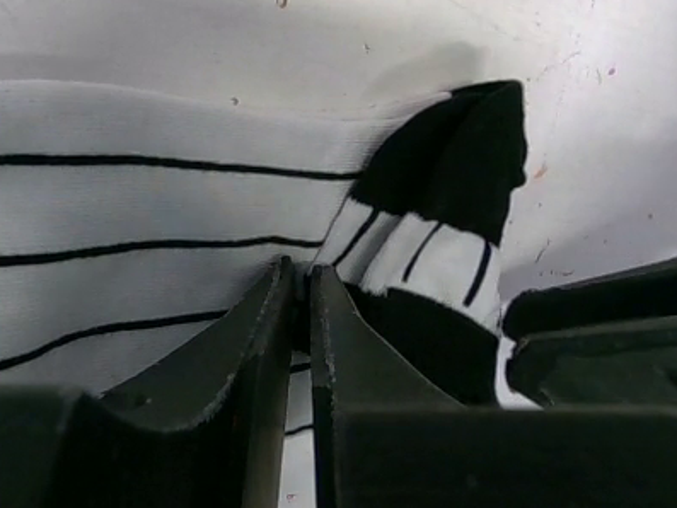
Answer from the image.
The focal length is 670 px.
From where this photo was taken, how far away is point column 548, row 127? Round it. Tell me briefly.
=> 20 centimetres, roughly.
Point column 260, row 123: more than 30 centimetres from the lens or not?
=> Nope
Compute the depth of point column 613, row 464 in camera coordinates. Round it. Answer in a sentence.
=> Point column 613, row 464 sits about 3 centimetres away.
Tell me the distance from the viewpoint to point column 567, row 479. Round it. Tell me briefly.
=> About 3 centimetres from the camera.
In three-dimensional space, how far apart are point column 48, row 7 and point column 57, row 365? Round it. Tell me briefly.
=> Close to 6 centimetres.
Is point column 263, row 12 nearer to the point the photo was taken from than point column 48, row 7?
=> Nope
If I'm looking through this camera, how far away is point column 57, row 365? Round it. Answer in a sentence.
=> I'd estimate 12 centimetres.
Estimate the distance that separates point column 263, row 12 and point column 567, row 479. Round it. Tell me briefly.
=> About 12 centimetres apart.
